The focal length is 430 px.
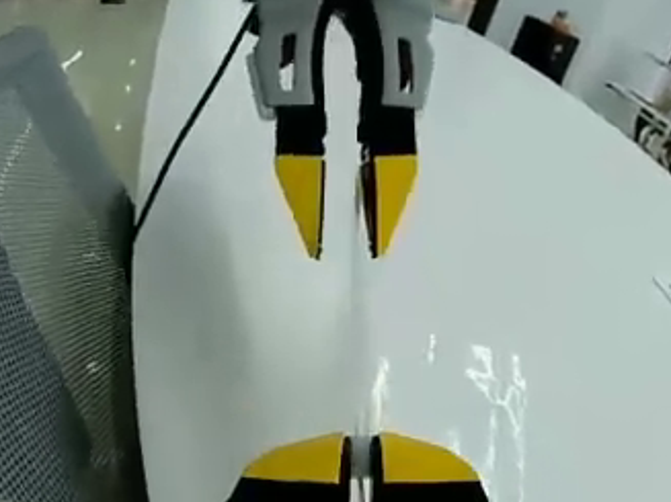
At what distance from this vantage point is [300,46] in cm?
18.2

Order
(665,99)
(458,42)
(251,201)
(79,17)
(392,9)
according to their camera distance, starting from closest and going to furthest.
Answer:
(392,9) → (251,201) → (458,42) → (665,99) → (79,17)

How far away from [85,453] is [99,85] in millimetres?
2500

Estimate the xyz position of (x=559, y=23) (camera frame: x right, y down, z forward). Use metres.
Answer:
(1.446, -1.472, 2.278)

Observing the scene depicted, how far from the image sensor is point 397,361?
0.933ft

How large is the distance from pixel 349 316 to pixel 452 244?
0.483 ft

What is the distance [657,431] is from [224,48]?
2.516 ft

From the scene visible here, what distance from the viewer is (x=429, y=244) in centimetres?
39.0

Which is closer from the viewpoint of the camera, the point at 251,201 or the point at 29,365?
the point at 29,365

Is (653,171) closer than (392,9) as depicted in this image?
No

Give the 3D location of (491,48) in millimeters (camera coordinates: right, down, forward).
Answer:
(557, -728, 1373)

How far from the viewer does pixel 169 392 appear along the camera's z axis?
224mm

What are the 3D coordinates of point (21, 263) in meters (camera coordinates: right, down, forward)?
(-0.185, 0.010, 0.209)

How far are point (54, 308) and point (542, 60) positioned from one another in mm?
2865

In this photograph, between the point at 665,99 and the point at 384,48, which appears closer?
the point at 384,48

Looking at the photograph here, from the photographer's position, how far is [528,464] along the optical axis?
0.241 m

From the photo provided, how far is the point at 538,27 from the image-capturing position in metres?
2.324

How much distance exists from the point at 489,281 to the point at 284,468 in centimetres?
32.3

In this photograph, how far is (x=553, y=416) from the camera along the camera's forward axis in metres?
0.275

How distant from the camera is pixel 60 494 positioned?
15.2 centimetres

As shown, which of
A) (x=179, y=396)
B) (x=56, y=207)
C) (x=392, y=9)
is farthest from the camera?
(x=56, y=207)

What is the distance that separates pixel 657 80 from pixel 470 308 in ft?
8.995

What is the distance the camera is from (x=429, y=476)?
0.280ft
